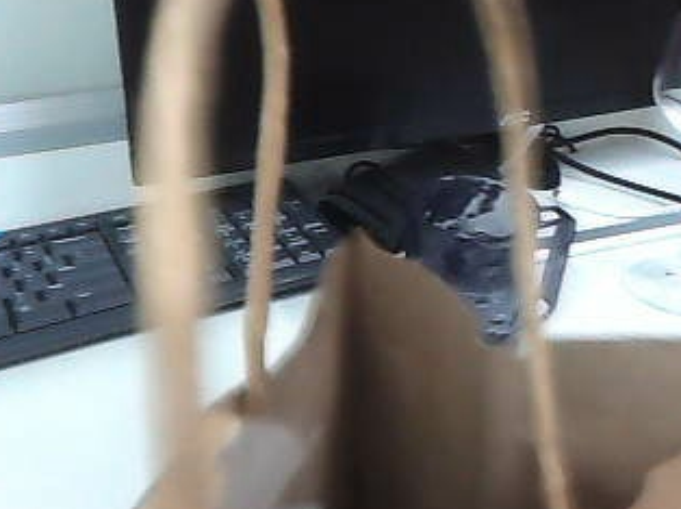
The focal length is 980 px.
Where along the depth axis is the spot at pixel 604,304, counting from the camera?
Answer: 654 millimeters.
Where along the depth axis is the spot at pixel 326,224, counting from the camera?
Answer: 686 millimeters.
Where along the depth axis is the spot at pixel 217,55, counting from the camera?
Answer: 592 millimeters.
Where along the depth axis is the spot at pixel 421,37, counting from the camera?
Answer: 638 millimeters.
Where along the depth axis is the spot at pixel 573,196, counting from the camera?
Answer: 784 millimeters.
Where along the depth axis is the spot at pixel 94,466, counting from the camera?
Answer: 509 millimeters.
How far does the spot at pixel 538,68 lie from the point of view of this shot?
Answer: 683 millimeters.
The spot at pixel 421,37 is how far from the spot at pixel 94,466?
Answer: 334 millimeters.
